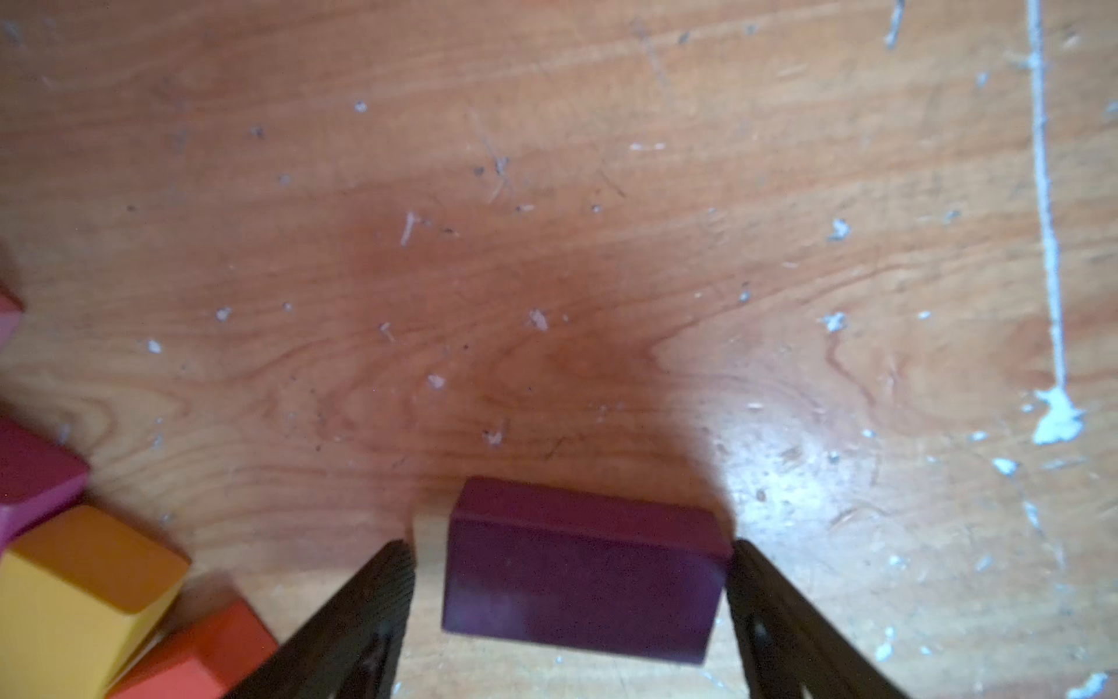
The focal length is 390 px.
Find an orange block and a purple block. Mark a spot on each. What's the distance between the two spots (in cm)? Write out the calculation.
Orange block: pixel (204, 659), depth ≈ 9.0 cm
Purple block: pixel (572, 569), depth ≈ 8.2 cm
Offset in the image plane ≈ 8.8 cm
Depth offset = 9.0 - 8.2 = 0.8 cm
Distance = √(offset in the image plane² + depth offset²) = √(8.8² + 0.8²) = 8.8 cm
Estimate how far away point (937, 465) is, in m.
0.091
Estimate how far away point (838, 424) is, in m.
0.090
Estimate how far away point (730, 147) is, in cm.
7.8
